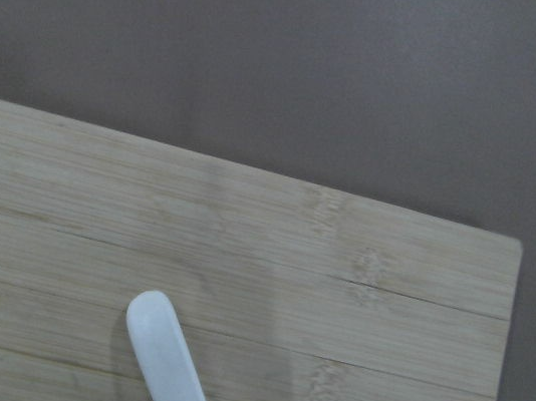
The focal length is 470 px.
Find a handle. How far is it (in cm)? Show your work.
Pixel: (156, 335)
Edges: (146, 382), (193, 366)
Size in the image = √((193 − 146)² + (382 − 366)²) = 50 px
True size ≈ 1.7 cm
Depth = focal length × true size ÷ size in the image = 470 × 1.7 ÷ 50 = 16.0 cm
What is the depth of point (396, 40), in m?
0.204
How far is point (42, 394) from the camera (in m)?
0.163
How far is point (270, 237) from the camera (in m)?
0.178
